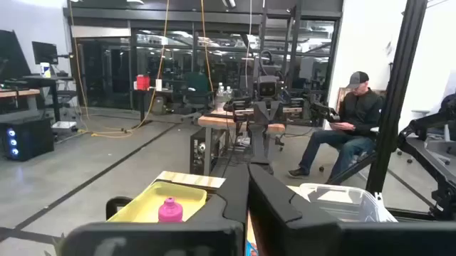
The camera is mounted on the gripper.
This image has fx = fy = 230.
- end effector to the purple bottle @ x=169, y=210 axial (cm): 30.9
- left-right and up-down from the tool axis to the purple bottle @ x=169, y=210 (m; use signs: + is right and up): [-0.140, -0.277]
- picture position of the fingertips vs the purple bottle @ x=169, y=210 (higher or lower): higher
